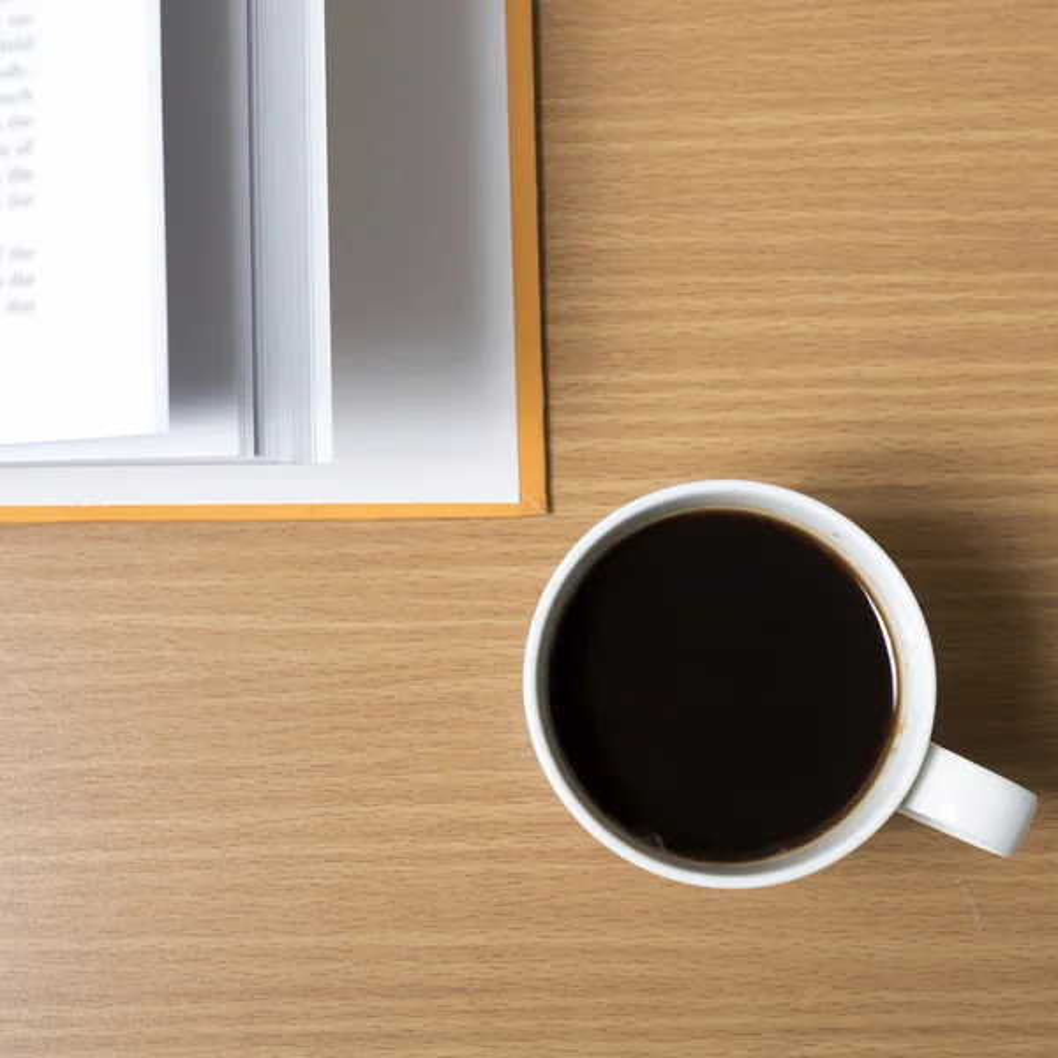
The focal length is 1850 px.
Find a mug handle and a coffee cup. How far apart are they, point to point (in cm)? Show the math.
Mug handle: pixel (970, 803), depth ≈ 37.1 cm
Coffee cup: pixel (739, 690), depth ≈ 40.7 cm
Difference in the image plane ≈ 4.7 cm
Depth difference = 40.7 − 37.1 = 3.6 cm
Total distance = √(difference in the image plane² + depth difference²) = √(4.7² + 3.6²) = 5.9 cm
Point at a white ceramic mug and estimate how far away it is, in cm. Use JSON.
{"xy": [905, 757], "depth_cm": 37.8}
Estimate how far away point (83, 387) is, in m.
0.362
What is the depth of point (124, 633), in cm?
42.3
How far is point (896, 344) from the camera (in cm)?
42.2
